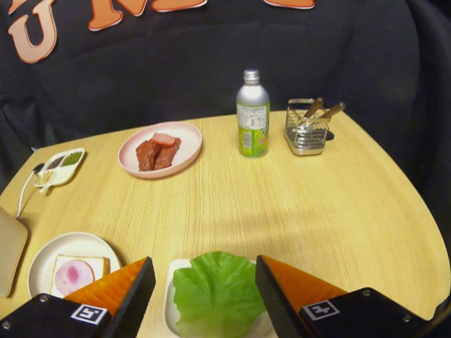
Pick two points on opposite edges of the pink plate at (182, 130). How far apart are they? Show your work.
Physical size ≈ 20.9 cm
Edges: (118, 162), (201, 138)
Size in the image = √((201 - 118)² + (162 - 138)²) = 86 px
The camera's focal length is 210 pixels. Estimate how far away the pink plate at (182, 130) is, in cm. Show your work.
Distance from the camera = focal length · physical size / size in the image = 210 · 20.9 / 86 = 51.0 cm
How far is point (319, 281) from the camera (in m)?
0.09
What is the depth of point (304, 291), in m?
0.09
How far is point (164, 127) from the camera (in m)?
0.57
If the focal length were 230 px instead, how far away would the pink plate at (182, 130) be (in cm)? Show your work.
Distance from the camera = focal length · physical size / size in the image = 230 · 20.9 / 86 = 55.9 cm
